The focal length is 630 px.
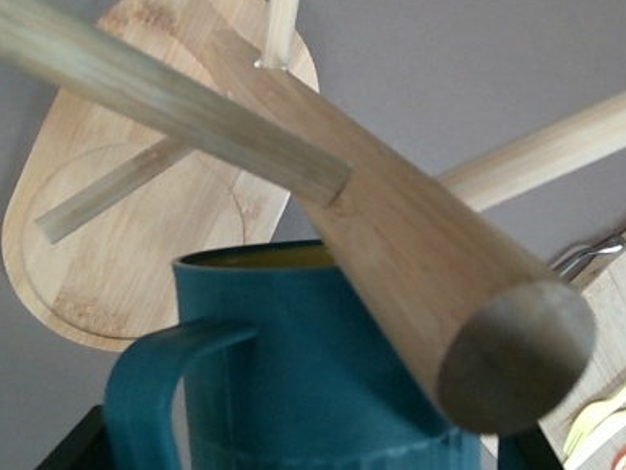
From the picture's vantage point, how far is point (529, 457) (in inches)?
4.95

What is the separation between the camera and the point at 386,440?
0.441ft

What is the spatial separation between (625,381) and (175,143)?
448 mm

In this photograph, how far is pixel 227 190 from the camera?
1.176 ft

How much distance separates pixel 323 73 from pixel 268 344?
0.25m

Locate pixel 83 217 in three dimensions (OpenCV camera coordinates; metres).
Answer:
(-0.076, -0.006, 0.212)

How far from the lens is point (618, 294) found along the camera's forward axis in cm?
46.8

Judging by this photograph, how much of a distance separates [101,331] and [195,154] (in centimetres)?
11.8

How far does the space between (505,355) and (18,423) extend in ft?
1.26

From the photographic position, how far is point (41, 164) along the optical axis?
0.33 metres

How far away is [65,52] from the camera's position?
82 millimetres

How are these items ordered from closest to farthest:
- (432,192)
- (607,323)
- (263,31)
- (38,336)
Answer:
(432,192) < (263,31) < (38,336) < (607,323)

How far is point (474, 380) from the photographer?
79mm

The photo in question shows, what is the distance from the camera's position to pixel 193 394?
0.15 meters

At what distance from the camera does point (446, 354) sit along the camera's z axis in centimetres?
7.7

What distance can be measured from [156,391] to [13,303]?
27.6 cm

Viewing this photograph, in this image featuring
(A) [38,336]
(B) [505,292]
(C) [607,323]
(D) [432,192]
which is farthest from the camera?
(C) [607,323]

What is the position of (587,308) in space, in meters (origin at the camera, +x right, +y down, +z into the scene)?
(0.036, 0.010, 0.080)

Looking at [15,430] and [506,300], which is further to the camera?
[15,430]

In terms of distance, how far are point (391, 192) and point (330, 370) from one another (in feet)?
0.14

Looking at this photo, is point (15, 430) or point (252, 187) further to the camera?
point (15, 430)

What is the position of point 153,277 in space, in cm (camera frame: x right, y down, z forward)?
(-9.1, 2.4, 36.8)
